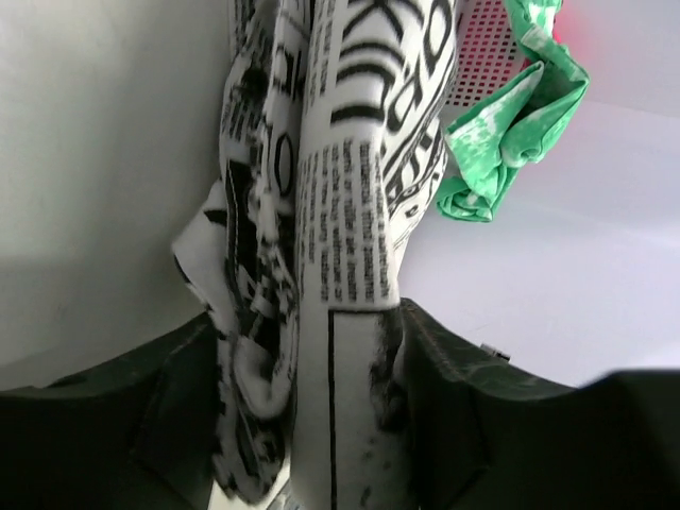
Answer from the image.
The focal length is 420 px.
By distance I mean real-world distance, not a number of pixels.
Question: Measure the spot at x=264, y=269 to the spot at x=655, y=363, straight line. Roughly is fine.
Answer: 100 cm

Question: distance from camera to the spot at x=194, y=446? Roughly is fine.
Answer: 10 cm

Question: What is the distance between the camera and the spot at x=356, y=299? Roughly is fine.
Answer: 10 cm

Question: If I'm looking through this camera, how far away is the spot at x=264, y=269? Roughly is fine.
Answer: 11 cm

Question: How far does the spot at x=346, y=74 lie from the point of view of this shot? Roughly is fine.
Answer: 10 cm

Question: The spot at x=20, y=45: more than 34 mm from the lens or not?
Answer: Yes

